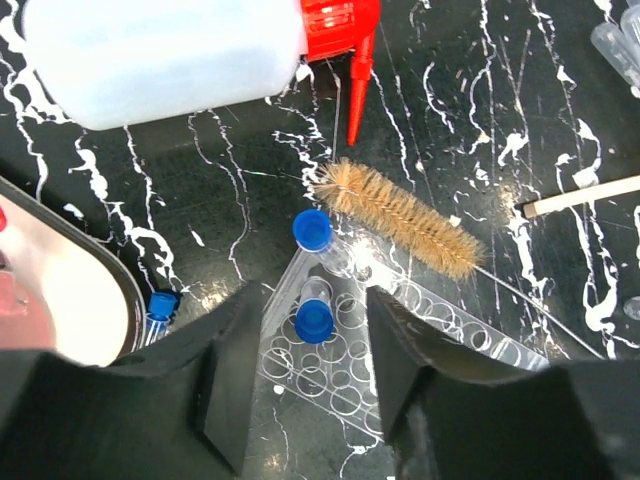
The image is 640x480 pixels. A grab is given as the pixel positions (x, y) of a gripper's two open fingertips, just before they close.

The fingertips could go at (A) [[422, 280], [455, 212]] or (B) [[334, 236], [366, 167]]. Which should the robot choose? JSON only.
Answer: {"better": "A", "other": "blocked"}

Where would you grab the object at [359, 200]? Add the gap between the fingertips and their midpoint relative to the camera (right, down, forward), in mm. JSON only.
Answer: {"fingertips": [[356, 150], [421, 289]], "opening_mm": 83, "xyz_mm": [37, -13, 212]}

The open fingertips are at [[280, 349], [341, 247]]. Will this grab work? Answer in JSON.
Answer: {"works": false, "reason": "blocked"}

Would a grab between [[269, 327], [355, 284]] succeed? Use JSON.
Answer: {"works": true}

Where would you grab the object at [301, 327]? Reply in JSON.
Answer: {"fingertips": [[270, 307], [356, 302]]}

